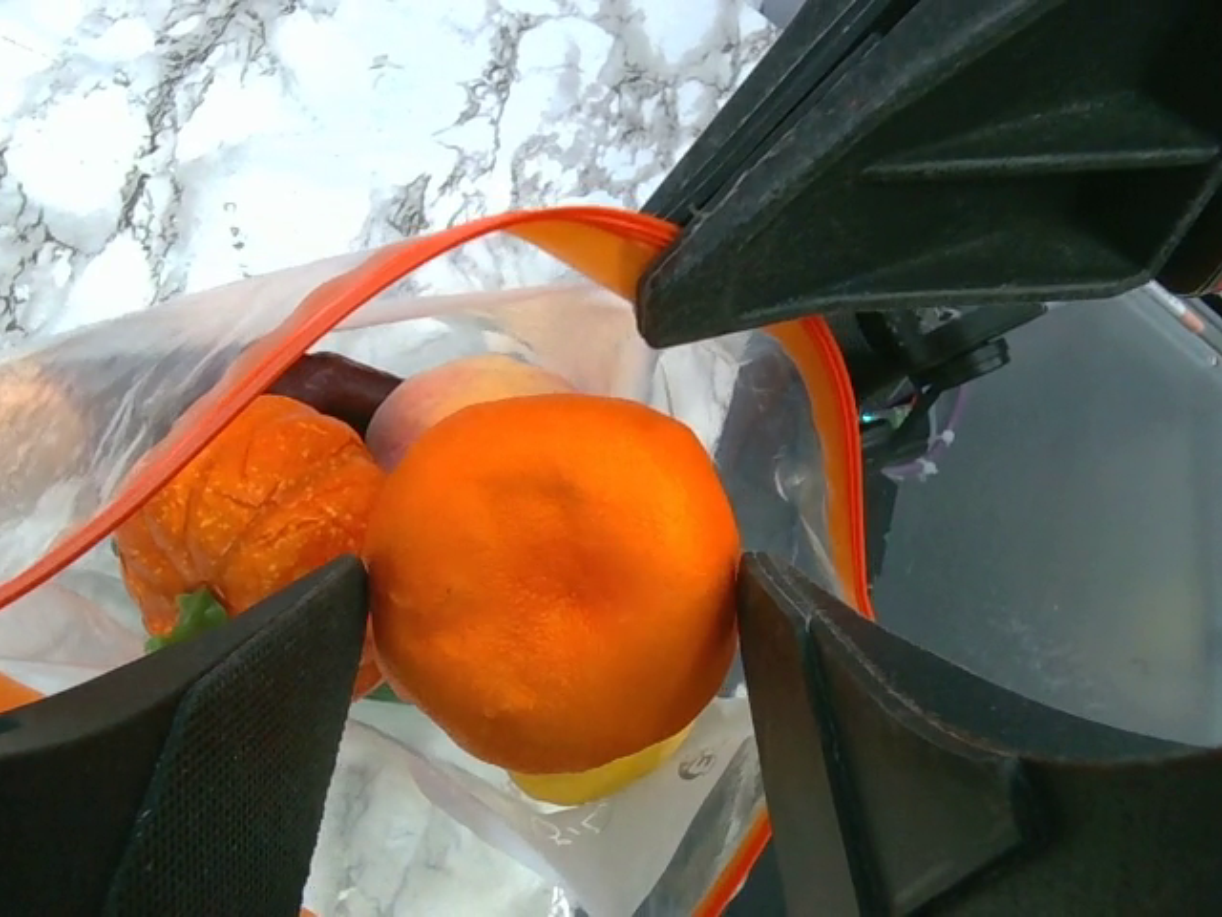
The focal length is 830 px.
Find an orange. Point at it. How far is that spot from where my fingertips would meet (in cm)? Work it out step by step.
Where the fingertips would meet: at (551, 572), depth ≈ 14.9 cm
Orange: at (552, 543), depth ≈ 13.3 cm
Forward = object depth − fingertip depth = 13.3 − 14.9 = -1.6 cm
Right of the fingertips ≈ 0.1 cm
Down from the fingertips ≈ -0.7 cm
Total distance = √(forward² + right² + down²) = √((-1.6)² + 0.1² + (-0.7)²) = 1.7 cm
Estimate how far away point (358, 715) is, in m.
0.34
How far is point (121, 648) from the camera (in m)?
0.30
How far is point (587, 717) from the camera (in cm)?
13.2
